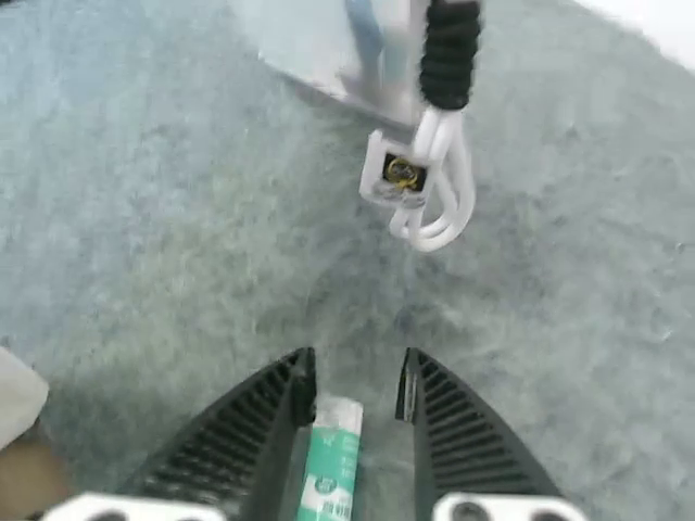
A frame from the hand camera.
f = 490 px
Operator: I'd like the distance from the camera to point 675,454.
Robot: 22.1 centimeters
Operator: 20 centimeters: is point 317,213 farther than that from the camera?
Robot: yes
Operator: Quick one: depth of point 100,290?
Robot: 23.3 centimeters
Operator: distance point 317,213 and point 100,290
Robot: 11.4 centimeters
